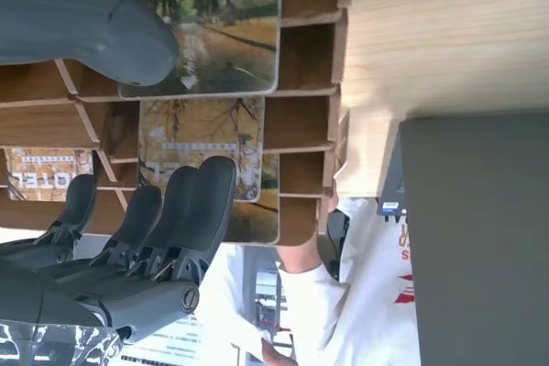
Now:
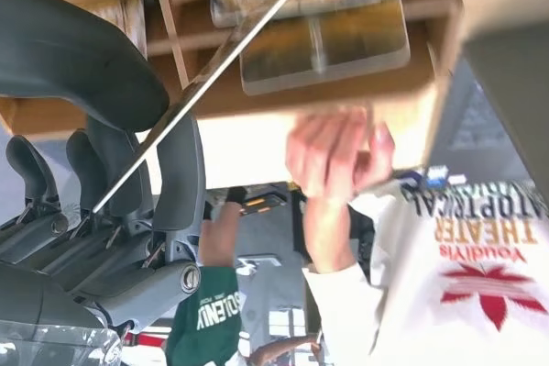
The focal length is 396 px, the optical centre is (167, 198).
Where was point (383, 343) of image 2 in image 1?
[340, 336]
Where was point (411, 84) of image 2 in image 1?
[295, 236]
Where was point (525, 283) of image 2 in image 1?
hidden
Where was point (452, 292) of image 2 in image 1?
[406, 293]
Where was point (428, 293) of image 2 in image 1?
[385, 293]
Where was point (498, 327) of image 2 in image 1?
hidden
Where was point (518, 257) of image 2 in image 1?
hidden
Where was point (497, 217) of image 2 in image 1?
hidden
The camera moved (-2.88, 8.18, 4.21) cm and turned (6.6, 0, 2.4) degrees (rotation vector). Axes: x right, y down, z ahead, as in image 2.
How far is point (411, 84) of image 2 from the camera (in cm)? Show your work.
Same point in image 1: (295, 236)
Lens distortion: small
With the camera's turn undone = (295, 236) rotated by (-6.6, 0, -2.4) degrees = (300, 277)
Parallax in y = 277 - 84 = 193 px
Pixels from centre = 277 - 198 = 79 px
Depth = (focal length * move down - pixels from centre * move ahead) / parallax = (396 * 8.18 - 79 * 4.21) / 193 = (3239.28 - 332.59) / 193 = 2906.69 / 193 = 15.1 cm
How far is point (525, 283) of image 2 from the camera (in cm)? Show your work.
Same point in image 1: hidden, so can't triangulate
Depth by eye: about 63.5 cm
